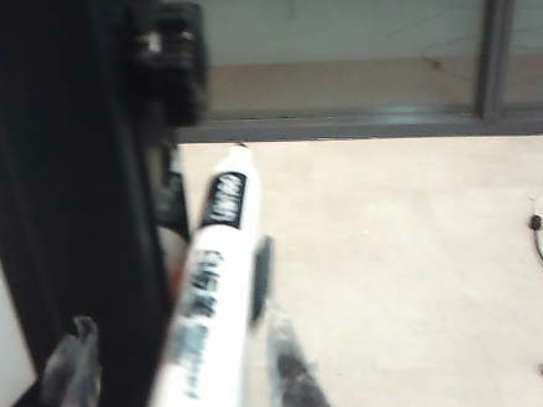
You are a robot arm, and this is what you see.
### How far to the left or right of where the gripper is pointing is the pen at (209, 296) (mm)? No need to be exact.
right: 4

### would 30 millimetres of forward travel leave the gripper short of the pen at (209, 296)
No

